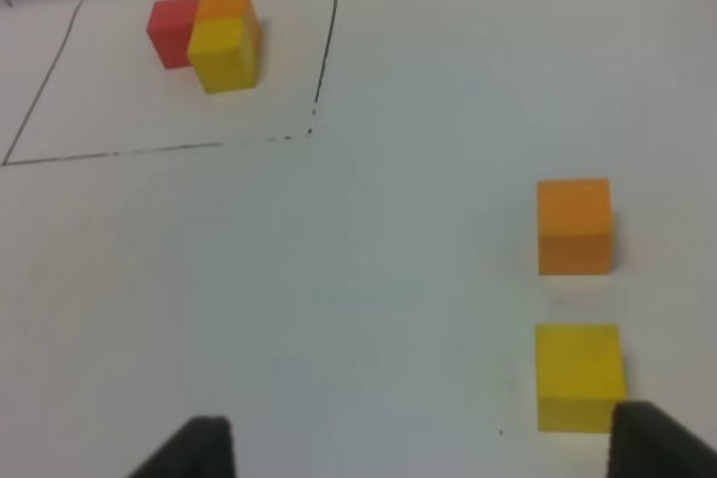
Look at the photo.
What is the distance between the camera and the yellow cube? Give it in mm. Roughly is fine. Leave out the unit. Answer: 352
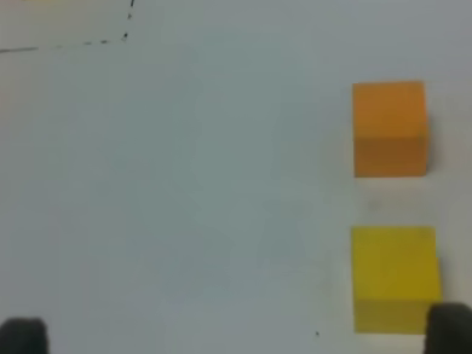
What is the distance between the camera and the yellow block at x=395, y=277? Give it in mm. Roughly is fine. Leave out the unit. Answer: 353
